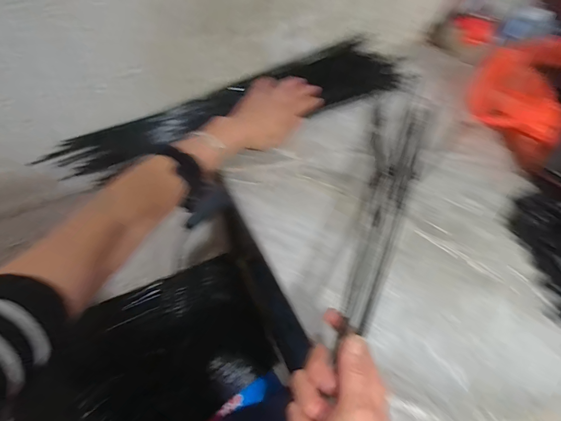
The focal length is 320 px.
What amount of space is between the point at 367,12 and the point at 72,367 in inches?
41.76

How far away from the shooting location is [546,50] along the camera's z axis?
0.57 metres

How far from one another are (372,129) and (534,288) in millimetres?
312

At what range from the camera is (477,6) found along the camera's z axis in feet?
1.94

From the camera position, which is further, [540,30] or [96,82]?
[540,30]

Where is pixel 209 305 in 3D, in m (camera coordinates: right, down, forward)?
(-0.220, 0.295, 0.999)

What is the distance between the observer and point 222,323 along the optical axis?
1.00 m

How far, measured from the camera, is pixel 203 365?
96.7 cm

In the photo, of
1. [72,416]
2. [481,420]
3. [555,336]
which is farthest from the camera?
[72,416]

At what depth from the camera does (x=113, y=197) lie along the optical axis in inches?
12.29

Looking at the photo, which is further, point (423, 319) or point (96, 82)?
point (96, 82)

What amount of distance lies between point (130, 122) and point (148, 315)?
644 mm

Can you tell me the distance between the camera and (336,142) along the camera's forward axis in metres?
0.51

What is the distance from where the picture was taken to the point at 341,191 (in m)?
0.46

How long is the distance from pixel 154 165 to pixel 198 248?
0.67 m

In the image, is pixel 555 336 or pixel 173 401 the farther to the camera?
pixel 173 401

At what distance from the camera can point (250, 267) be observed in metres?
1.03

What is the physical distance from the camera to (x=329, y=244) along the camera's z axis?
0.42 meters

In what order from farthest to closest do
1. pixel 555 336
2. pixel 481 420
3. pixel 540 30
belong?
pixel 540 30 > pixel 555 336 > pixel 481 420

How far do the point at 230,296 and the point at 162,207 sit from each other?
710mm

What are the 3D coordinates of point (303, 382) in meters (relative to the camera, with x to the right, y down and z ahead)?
(0.020, 0.145, 0.269)

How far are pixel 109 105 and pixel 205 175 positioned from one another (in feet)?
0.68

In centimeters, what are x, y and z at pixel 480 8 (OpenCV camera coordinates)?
(37.0, -37.3, 59.3)
